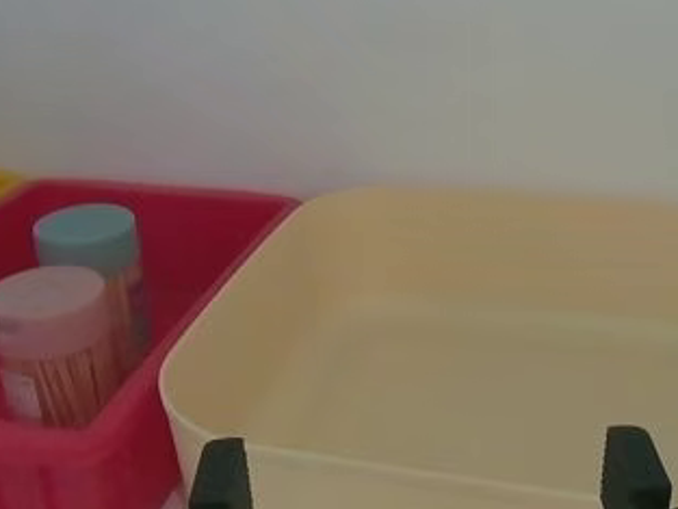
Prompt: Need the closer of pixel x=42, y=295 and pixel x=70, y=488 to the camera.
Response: pixel x=70, y=488

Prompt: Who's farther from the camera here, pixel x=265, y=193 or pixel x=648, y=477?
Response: pixel x=265, y=193

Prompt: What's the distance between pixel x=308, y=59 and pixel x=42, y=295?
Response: roughly 20.4 centimetres

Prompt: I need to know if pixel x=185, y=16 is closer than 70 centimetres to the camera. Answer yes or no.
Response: yes

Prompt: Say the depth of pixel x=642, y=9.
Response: roughly 41.8 centimetres

